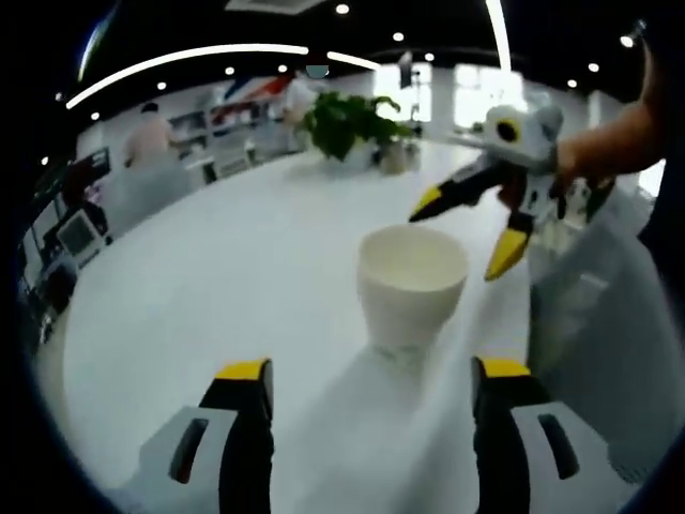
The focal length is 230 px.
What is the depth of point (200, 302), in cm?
25.8
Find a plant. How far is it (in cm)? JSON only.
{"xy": [336, 122], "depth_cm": 58.8}
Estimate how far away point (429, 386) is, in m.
0.176
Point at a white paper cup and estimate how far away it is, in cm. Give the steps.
Location: (412, 270)
Edge pixels: (357, 275), (455, 308)
Apparent size = √((455 - 357)² + (308 - 275)²) = 103 px
Physical size ≈ 6.5 cm
Distance = focal length · physical size / apparent size = 230 · 6.5 / 103 = 14.5 cm
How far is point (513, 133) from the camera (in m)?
0.163
